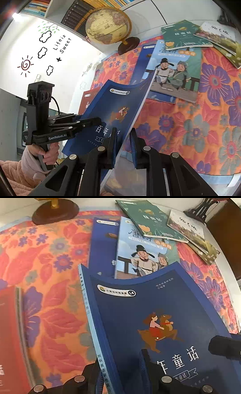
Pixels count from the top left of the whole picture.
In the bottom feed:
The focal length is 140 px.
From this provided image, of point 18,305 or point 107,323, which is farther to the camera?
point 18,305

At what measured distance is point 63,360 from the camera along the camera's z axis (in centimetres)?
18.4

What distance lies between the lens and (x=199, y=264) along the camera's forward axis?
1.213ft

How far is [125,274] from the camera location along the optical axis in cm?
26.2

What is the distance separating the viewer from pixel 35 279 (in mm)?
221

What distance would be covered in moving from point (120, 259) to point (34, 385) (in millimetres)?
278

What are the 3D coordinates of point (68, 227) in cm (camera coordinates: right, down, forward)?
(-12.2, -16.8, 28.5)

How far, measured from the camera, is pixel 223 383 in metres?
0.089

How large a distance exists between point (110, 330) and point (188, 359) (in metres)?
0.089

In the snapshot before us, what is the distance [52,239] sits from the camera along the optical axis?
0.861 ft

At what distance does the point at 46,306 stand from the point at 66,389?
0.181m

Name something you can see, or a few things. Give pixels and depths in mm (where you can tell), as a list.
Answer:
- green book [146, 218]: 362 mm
- dark blue book [146, 314]: 162 mm
- dark cabinet [240, 242]
- floral tablecloth [45, 269]: 234 mm
- white book [188, 227]: 443 mm
- light blue book [141, 254]: 296 mm

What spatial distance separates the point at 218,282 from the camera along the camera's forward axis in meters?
0.371

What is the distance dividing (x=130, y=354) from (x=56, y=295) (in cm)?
16.8

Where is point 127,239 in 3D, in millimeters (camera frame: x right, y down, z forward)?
(17, -132, 302)

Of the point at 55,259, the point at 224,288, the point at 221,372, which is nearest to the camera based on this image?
the point at 221,372

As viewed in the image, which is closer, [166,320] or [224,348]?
[224,348]

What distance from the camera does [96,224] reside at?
1.005 ft
